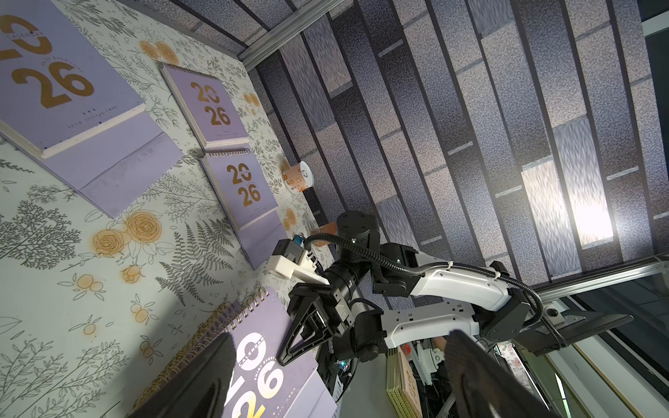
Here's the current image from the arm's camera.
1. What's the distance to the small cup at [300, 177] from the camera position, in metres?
0.661 metres
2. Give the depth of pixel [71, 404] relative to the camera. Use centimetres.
19.5 centimetres
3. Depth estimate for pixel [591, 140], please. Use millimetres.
631 millimetres
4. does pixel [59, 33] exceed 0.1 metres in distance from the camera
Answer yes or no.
yes
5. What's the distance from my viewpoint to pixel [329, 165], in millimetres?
796 millimetres
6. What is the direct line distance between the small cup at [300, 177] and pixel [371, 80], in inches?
13.8 inches
